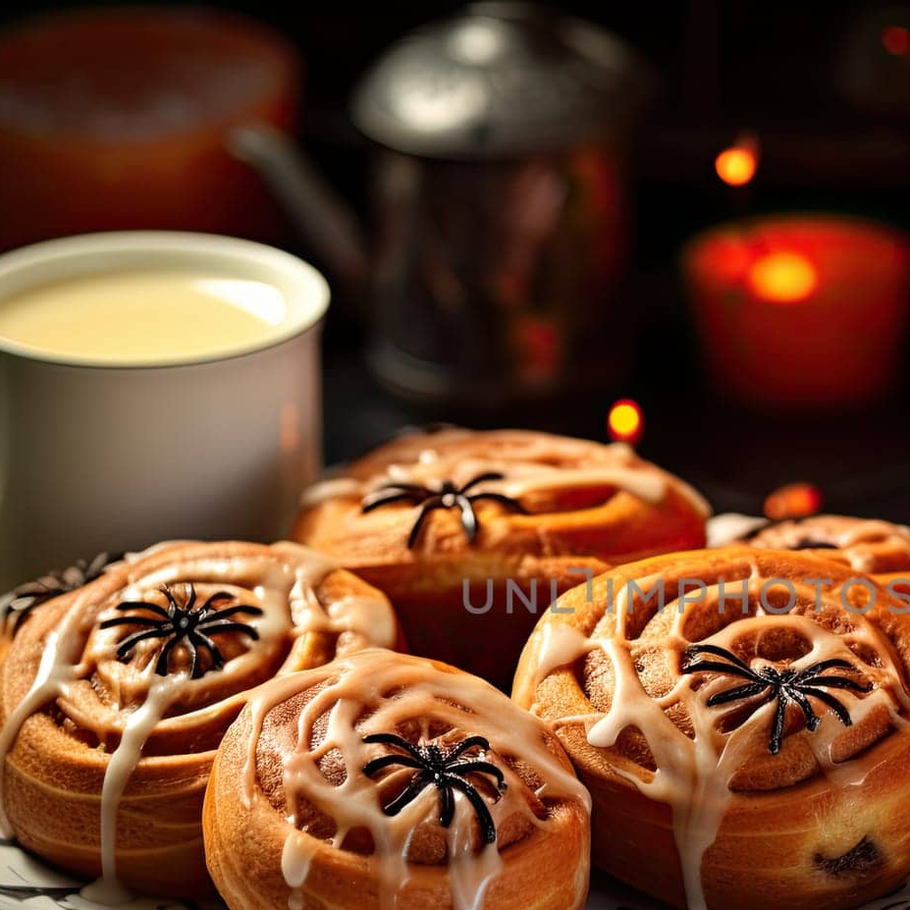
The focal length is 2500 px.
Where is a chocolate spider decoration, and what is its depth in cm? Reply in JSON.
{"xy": [776, 687], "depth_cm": 48.6}
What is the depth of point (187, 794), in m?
0.477
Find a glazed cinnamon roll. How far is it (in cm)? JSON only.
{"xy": [756, 729], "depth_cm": 47.9}
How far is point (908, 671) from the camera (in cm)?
50.4
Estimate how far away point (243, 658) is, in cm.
49.8
